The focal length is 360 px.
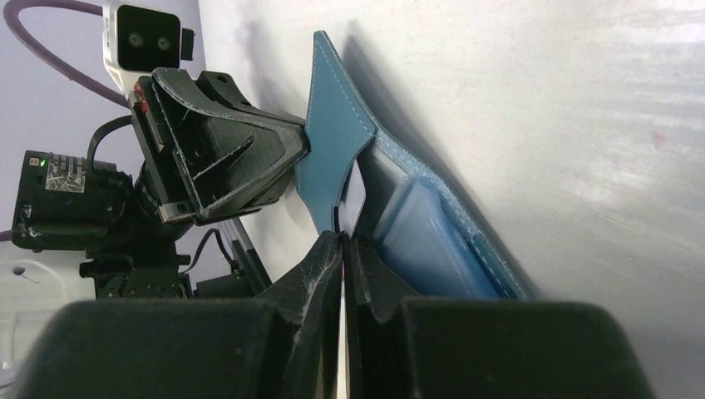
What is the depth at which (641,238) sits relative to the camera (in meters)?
0.065

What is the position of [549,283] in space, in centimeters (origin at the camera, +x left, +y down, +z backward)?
(-4.7, 2.0, -8.3)

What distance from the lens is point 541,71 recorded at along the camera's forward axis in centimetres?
7.7

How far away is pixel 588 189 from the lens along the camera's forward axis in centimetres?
7.2

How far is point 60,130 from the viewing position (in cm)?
54.9

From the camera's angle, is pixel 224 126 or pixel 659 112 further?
pixel 224 126

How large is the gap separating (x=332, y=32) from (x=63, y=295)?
29.3 cm

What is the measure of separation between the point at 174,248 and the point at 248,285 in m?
0.130

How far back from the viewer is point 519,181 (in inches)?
3.42

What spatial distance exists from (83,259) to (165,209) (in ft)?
0.443

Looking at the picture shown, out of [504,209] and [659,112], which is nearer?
[659,112]

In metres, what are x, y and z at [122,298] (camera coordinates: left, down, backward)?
(0.193, 0.085, -0.302)

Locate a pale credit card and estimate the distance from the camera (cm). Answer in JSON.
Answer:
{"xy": [353, 196], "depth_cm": 14.0}

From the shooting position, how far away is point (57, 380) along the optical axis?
29mm

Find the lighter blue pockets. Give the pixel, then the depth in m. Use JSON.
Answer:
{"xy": [424, 240], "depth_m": 0.109}

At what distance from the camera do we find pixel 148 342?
0.031m

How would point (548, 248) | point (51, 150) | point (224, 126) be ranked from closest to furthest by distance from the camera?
point (548, 248)
point (224, 126)
point (51, 150)

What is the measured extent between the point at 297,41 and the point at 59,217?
200 mm

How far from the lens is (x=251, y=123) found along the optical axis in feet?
0.635
